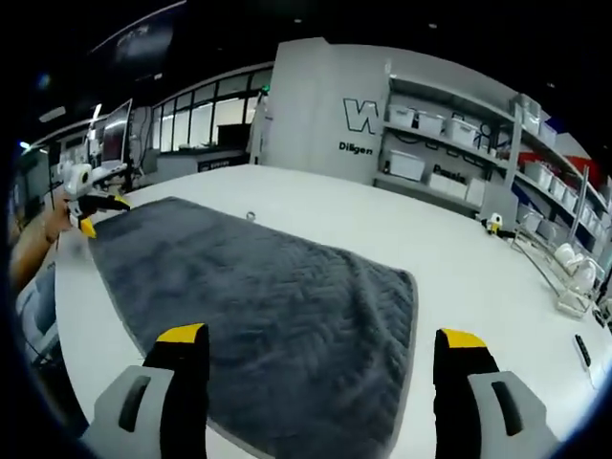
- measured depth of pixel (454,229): 61 cm.
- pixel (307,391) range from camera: 14 cm.
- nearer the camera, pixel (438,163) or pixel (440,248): Pixel (440,248).
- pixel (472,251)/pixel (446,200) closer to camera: Pixel (472,251).
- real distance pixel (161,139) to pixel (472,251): 744 cm.
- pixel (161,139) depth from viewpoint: 438 cm.
